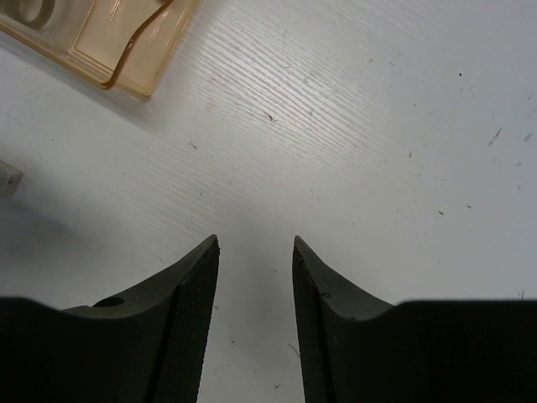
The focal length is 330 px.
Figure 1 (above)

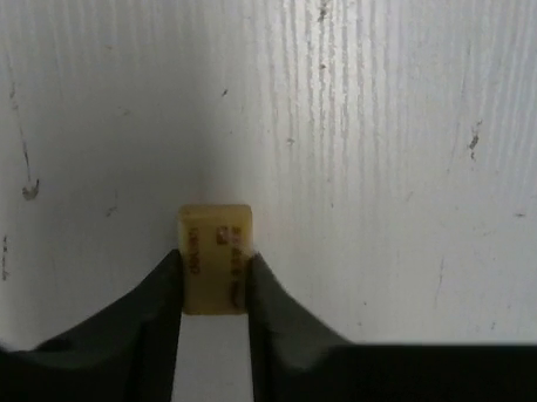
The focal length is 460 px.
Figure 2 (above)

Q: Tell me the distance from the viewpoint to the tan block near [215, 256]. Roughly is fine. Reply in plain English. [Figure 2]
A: From where the picture was taken, the tan block near [215, 256] is about 134 mm away.
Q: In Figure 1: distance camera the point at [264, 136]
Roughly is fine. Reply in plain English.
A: Seen from the camera, the point at [264, 136] lies at a depth of 249 mm.
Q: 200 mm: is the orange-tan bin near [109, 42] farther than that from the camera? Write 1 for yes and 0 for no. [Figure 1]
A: 1
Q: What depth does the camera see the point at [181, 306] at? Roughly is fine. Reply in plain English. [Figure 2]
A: The point at [181, 306] sits 140 mm from the camera.
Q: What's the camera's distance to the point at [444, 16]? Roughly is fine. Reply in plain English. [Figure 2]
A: From the lens, the point at [444, 16] is about 135 mm away.
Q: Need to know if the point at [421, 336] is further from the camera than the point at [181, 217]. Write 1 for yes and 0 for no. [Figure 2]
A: 1
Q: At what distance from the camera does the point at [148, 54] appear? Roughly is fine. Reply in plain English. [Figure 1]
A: From the lens, the point at [148, 54] is about 241 mm away.
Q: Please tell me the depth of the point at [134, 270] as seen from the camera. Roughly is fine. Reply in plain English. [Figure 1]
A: Relative to the camera, the point at [134, 270] sits at a depth of 264 mm.
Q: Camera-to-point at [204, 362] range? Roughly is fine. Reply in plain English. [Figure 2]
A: From the lens, the point at [204, 362] is about 159 mm away.
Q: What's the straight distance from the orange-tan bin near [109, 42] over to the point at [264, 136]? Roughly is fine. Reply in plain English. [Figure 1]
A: A string stretched from the orange-tan bin near [109, 42] to the point at [264, 136] would measure 134 mm.
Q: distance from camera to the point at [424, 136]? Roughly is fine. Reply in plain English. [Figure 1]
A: The estimated depth of the point at [424, 136] from the camera is 247 mm.
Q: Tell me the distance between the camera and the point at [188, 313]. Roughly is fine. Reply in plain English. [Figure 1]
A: The scene depth at the point at [188, 313] is 93 mm.
